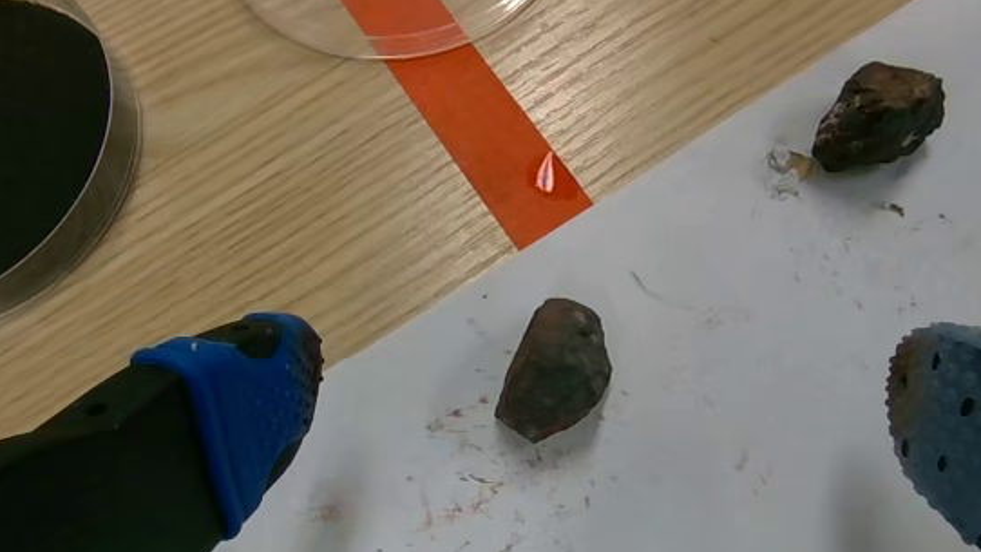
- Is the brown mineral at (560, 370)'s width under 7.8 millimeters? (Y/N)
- N
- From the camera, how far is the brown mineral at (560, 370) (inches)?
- It's roughly 5.0 inches from the lens.
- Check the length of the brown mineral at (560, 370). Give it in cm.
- About 2.8 centimeters, I think.
